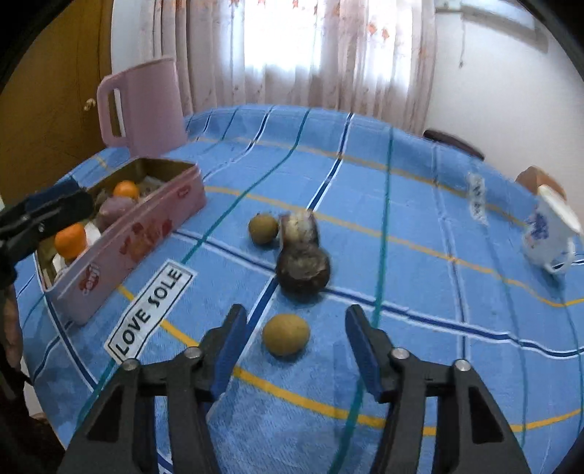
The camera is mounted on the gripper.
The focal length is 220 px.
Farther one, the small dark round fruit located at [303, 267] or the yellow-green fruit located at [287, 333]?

small dark round fruit

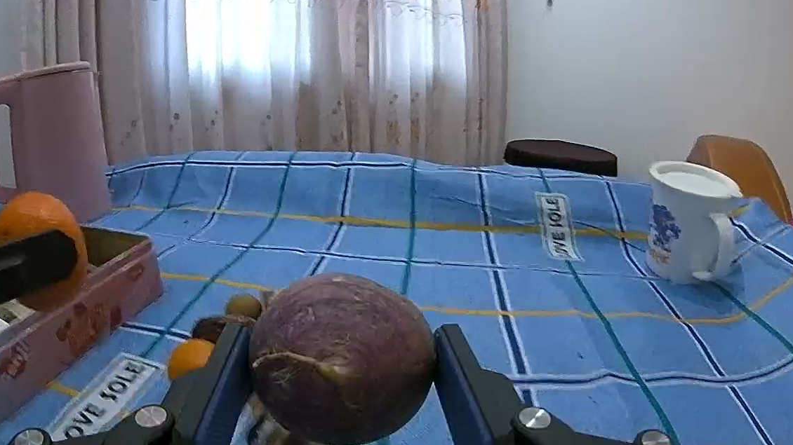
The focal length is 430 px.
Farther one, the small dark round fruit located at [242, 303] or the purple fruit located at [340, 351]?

small dark round fruit

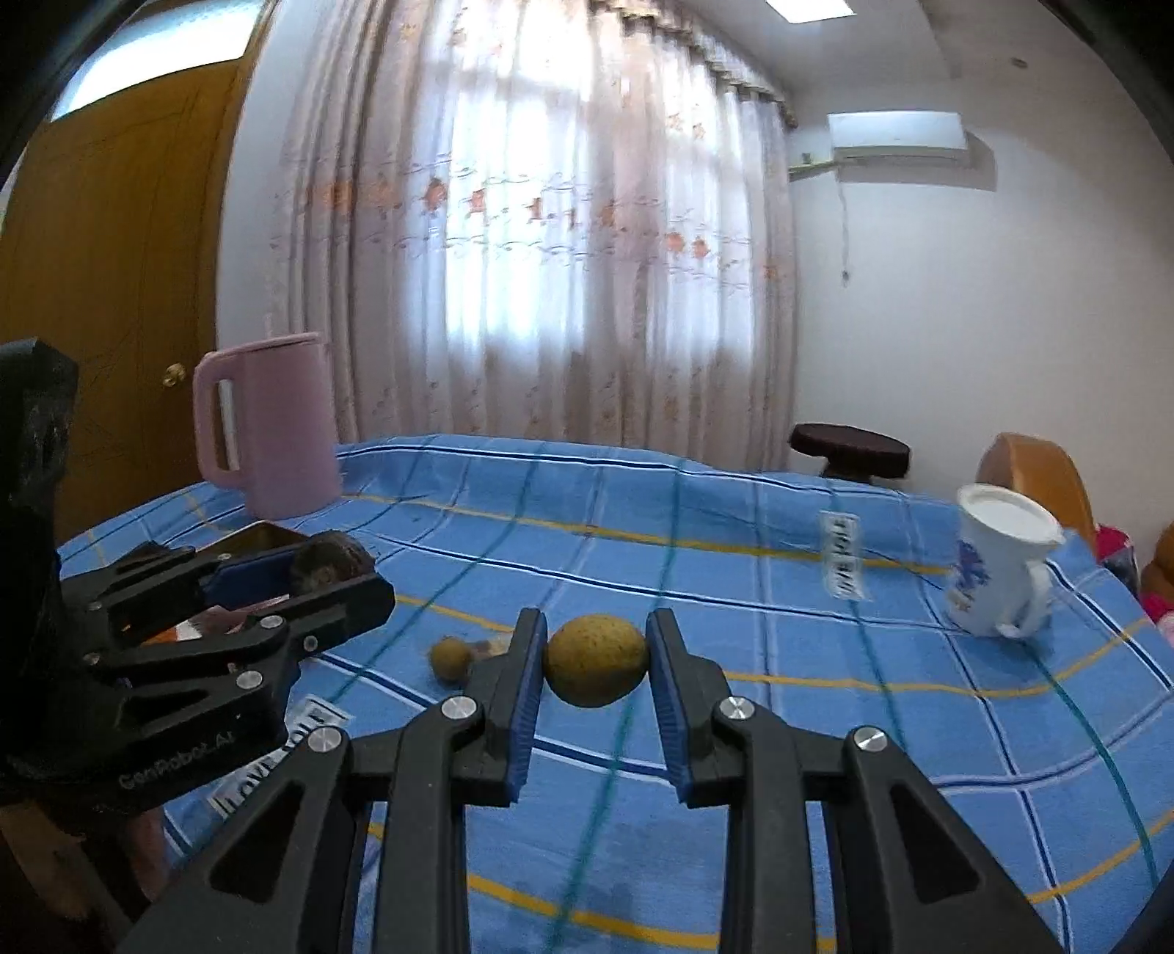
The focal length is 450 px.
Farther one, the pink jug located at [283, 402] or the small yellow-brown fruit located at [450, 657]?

pink jug

